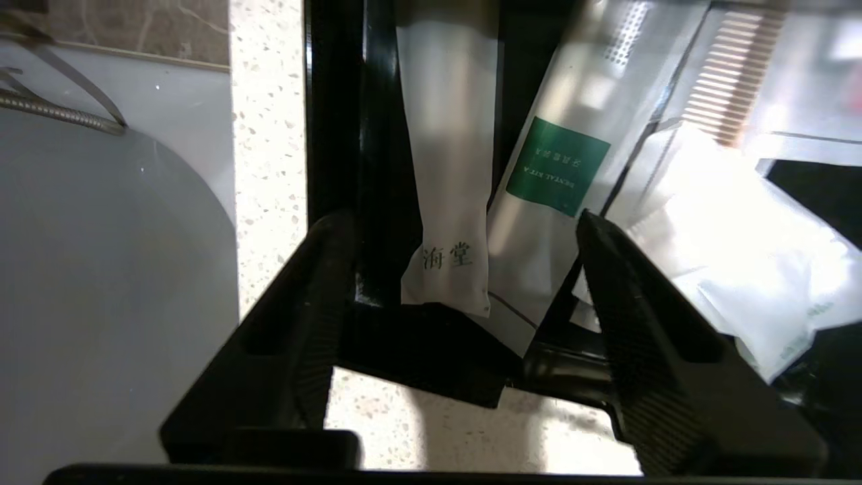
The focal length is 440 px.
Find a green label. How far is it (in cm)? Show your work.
Location: (559, 168)
Opposite edges: (542, 204), (572, 131)
Span in the image = √((572 − 542)² + (204 − 131)²) = 79 px
Real span ≈ 2.7 cm
Distance = focal length × real span / span in the image = 440 × 2.7 / 79 = 15.0 cm
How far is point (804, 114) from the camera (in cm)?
13.1
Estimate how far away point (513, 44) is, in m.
0.15
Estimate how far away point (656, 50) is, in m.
0.13
